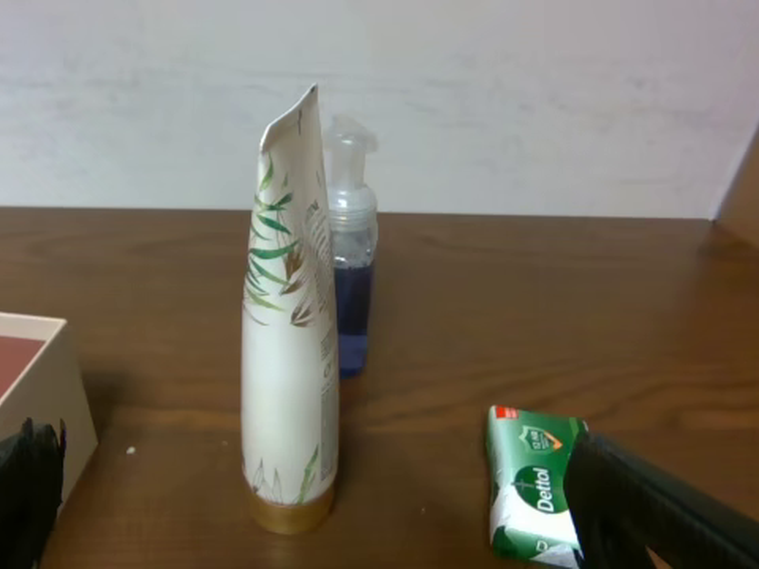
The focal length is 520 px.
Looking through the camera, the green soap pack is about 29.0 cm away.
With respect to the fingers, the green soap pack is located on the right.
